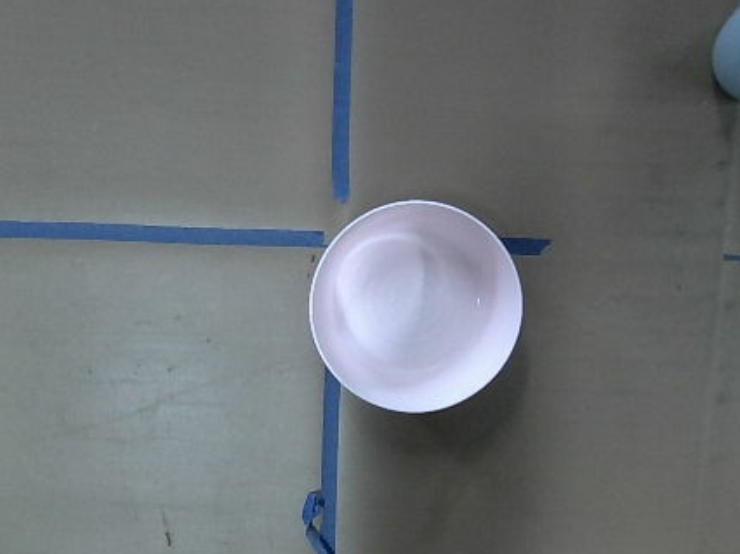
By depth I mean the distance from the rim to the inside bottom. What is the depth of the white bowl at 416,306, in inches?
1.7
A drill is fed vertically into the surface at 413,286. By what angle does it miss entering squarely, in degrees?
2
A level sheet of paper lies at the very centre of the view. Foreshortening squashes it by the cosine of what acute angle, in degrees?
5
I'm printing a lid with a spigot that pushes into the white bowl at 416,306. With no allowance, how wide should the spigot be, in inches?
4.4
